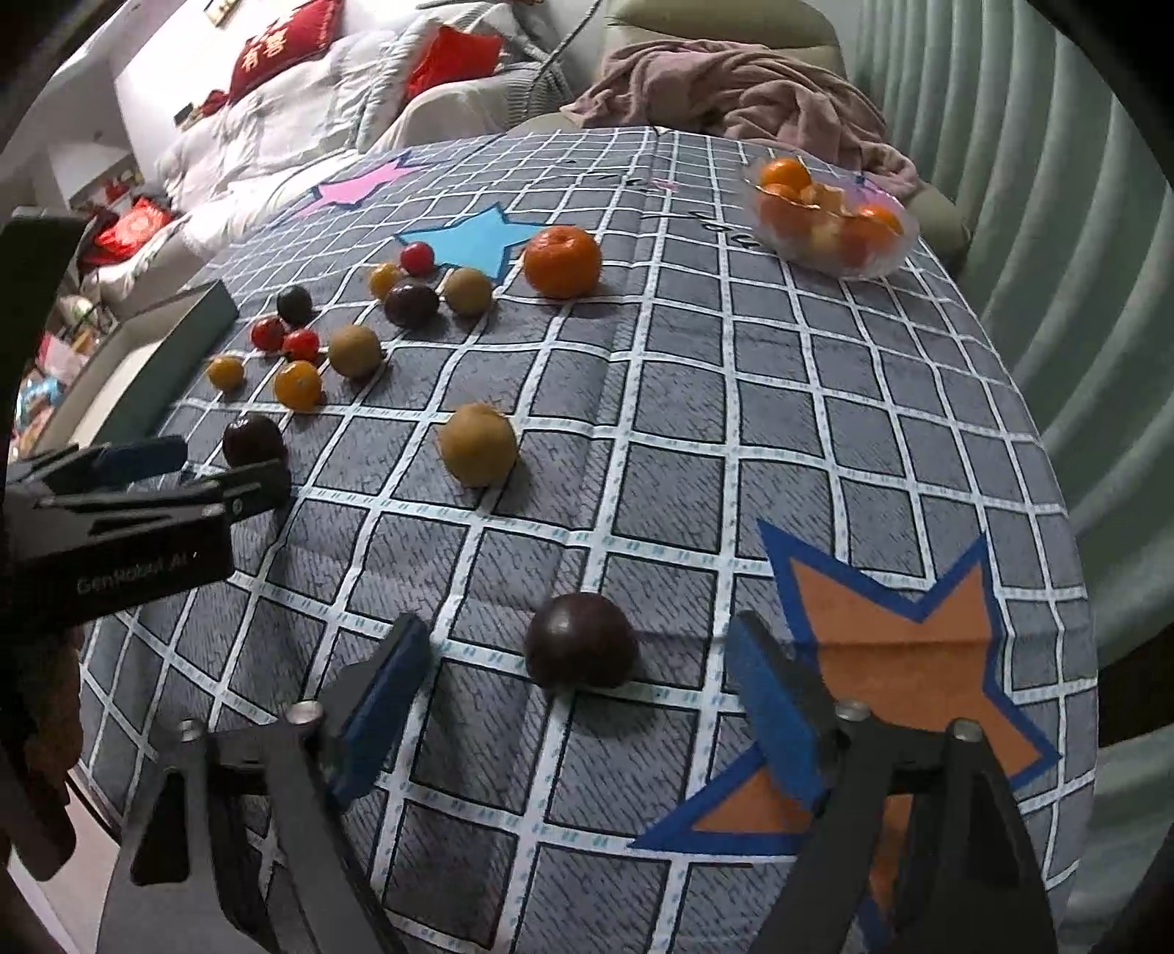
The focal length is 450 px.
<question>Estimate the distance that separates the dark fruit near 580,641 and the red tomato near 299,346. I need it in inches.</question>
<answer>8 inches</answer>
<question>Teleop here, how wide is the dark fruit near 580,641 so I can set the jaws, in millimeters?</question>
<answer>28 millimeters</answer>
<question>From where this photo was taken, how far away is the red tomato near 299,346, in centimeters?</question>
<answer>19 centimeters</answer>
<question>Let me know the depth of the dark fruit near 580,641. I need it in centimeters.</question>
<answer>10 centimeters</answer>
